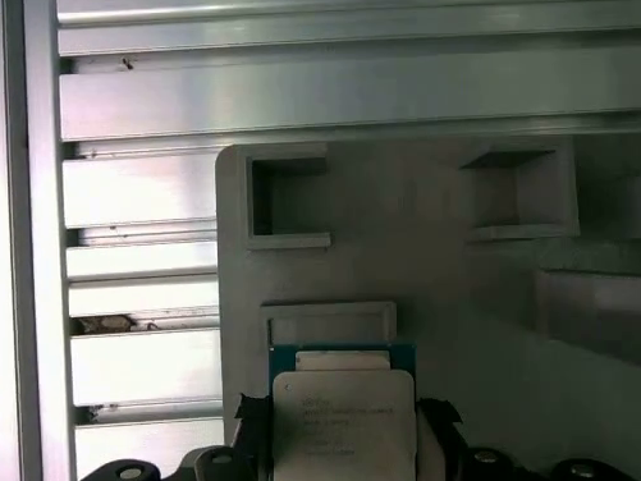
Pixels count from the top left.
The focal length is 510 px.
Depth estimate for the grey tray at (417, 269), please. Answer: About 22.5 cm.
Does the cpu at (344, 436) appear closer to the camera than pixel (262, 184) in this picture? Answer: Yes.
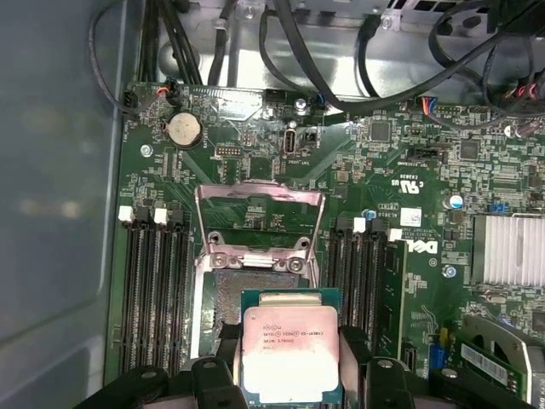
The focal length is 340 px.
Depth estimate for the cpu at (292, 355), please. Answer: About 15.0 cm.
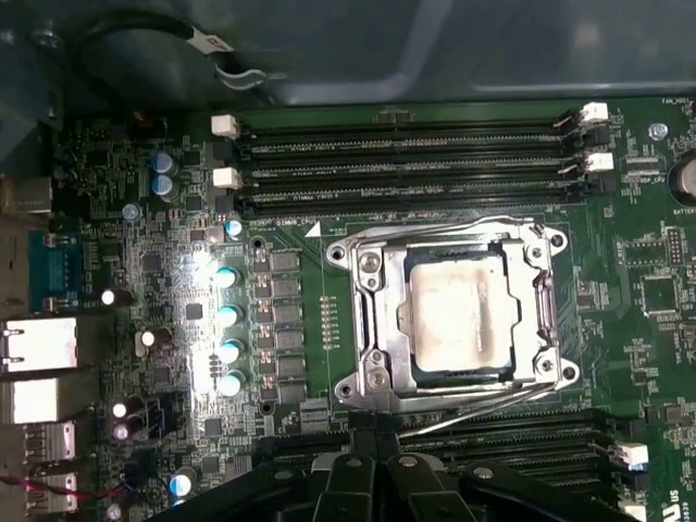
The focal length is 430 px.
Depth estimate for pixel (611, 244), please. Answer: About 18.8 cm.
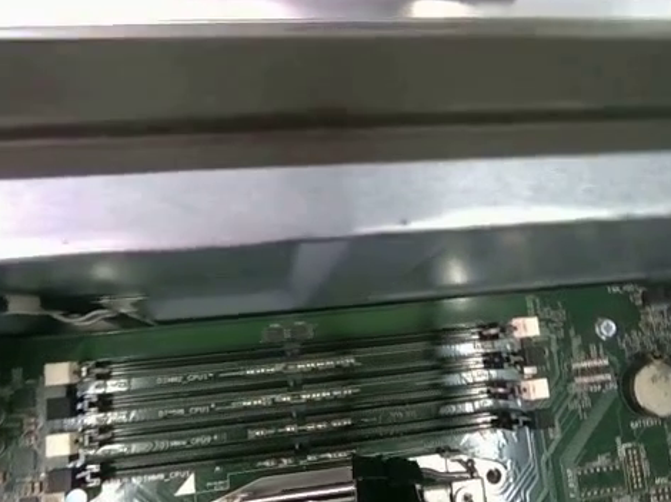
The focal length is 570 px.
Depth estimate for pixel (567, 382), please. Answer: About 20.5 cm.
